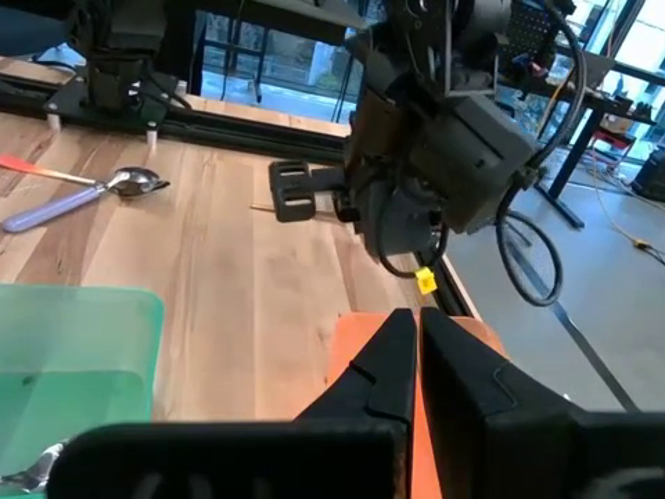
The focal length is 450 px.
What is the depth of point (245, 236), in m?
0.471
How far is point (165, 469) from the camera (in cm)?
3.5
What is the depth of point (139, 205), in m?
0.461
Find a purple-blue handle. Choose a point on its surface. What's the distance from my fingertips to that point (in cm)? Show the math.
Where the fingertips would meet: pixel (419, 327), depth ≈ 10.9 cm
Purple-blue handle: pixel (29, 219), depth ≈ 39.2 cm
Forward = object depth - fingertip depth = 39.2 - 10.9 = 28.3 cm
Right of the fingertips ≈ -31.5 cm
Down from the fingertips ≈ -4.6 cm
Total distance = √(forward² + right² + down²) = √(28.3² + (-31.5)² + (-4.6)²) = 42.6 cm
